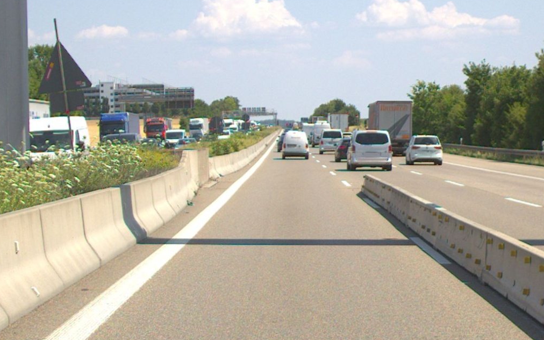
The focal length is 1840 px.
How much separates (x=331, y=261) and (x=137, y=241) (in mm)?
2992

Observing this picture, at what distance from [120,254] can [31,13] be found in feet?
19.4

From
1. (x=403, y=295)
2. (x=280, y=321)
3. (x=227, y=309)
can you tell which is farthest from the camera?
(x=403, y=295)

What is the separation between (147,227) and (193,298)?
9.07 meters

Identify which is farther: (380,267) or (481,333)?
(380,267)

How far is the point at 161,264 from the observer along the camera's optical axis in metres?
21.9

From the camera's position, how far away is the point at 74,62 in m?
38.5

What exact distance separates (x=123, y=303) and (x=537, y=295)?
12.5 feet

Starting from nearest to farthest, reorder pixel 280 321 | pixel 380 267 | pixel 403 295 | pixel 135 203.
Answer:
pixel 280 321
pixel 403 295
pixel 380 267
pixel 135 203

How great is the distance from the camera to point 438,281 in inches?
769

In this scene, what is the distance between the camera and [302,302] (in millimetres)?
17192

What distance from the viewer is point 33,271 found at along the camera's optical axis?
53.0 feet

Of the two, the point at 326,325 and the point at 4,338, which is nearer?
the point at 4,338

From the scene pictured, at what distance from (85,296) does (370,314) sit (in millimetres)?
2941

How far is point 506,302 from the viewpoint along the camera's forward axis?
1732 centimetres

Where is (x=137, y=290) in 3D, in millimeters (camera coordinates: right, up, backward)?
(-1323, -1182, -18216)

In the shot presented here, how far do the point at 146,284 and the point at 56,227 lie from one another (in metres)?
1.44

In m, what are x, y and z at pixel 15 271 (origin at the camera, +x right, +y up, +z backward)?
(-2.13, -0.84, -15.35)

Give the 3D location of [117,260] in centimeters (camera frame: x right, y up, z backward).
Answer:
(-181, -105, -2175)

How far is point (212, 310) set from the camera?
1614 centimetres

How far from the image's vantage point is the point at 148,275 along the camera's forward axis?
1991 centimetres

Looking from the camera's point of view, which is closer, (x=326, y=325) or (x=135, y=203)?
(x=326, y=325)

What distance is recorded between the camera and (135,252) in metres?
23.6
